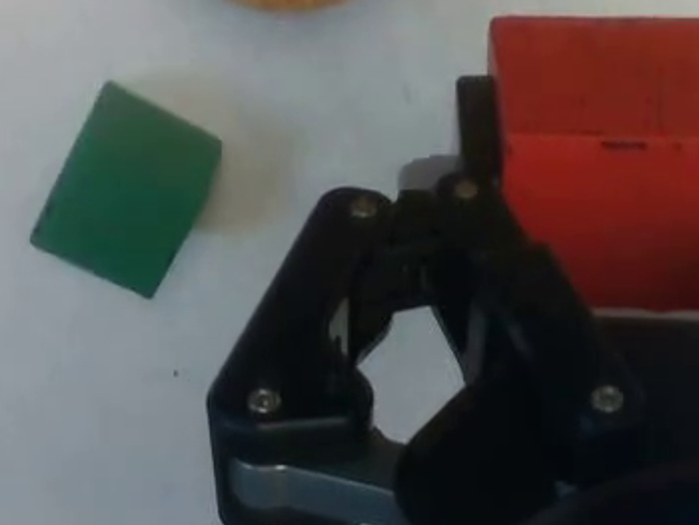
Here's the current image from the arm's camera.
**Question:** Distance from the spot at pixel column 436, row 102 to the spot at pixel column 272, row 94? I need it in mm. No need to be exact. Digits only.
**Answer:** 63

**Question:** Give me the depth of the spot at pixel column 78, row 316. I need it in mm. No need to be exact. Digits only.
**Answer:** 526

**Question:** how far away is the spot at pixel column 386, row 94 from the camera in this shot
I need it in mm. No need to be exact. Digits only.
**Answer:** 466

**Question:** What's the spatial distance between the spot at pixel column 386, row 94 and the spot at pixel column 240, row 76? I need it in mm. No need to be exact. Digits only.
**Answer:** 55

**Question:** Distance from the spot at pixel column 94, row 156 to the spot at pixel column 12, row 62? I need it in mm. No need to be exact. Digits only.
**Answer:** 65

**Question:** In this picture, how far from the camera is the spot at pixel column 272, row 94? I need it in mm. No need to be exact. Digits only.
**Answer:** 468

**Question:** Let me know whether the spot at pixel column 436, row 102 is farther from the camera than 700 mm.
**Answer:** no

